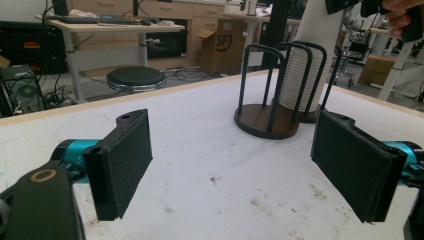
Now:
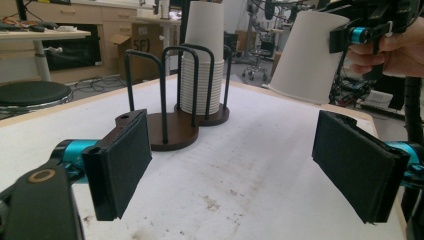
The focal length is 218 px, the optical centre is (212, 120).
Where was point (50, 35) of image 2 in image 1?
[154, 28]
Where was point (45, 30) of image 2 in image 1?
[151, 24]
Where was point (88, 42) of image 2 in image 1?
[177, 35]
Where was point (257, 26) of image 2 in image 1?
[349, 25]
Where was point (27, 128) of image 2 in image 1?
[155, 102]
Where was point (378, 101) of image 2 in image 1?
out of view
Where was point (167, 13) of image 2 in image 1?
[254, 10]
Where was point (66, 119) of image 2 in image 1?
[181, 99]
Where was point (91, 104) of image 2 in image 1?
[198, 89]
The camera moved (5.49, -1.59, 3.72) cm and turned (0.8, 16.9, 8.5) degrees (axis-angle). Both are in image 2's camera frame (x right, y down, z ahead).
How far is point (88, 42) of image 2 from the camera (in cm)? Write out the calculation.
In image 1: (177, 35)
Lens distortion: small
Corrected for the turn = (177, 35) rotated by (-0.8, -16.9, -8.5) degrees = (92, 41)
Disparity in x = 92 − 88 = 4 px, too small to triangulate
Depth ≈ 250.8 cm
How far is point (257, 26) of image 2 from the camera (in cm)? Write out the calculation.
In image 1: (349, 25)
Lens distortion: small
Corrected for the turn = (349, 25) rotated by (-0.8, -16.9, -8.5) degrees = (258, 27)
Disparity in x = 258 − 257 = 1 px, too small to triangulate
Depth ≈ 411.0 cm
